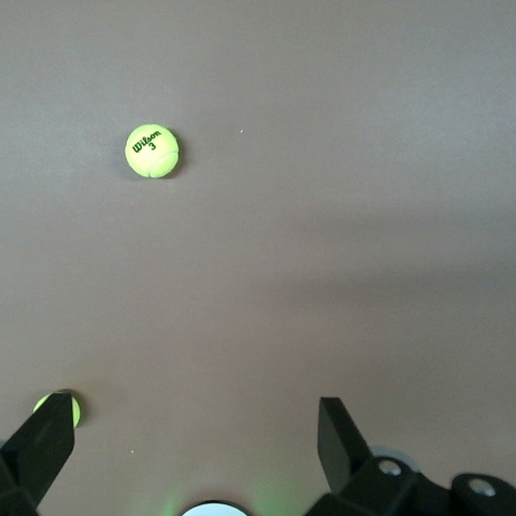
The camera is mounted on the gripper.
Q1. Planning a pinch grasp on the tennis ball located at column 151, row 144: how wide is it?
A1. 6.7 cm

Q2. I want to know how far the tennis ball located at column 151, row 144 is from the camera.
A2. 52.1 cm

